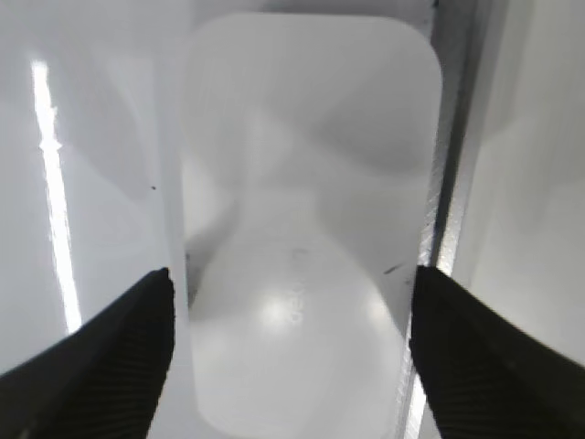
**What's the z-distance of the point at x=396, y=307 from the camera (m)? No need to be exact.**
About 0.11 meters

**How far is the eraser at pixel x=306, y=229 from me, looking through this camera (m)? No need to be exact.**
About 0.11 meters

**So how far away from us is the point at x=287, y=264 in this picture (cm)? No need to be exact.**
About 11 centimeters

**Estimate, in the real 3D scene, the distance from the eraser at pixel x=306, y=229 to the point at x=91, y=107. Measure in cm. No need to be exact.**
About 8 centimeters

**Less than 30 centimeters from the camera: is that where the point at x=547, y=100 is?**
Yes

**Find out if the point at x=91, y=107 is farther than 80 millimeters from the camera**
Yes

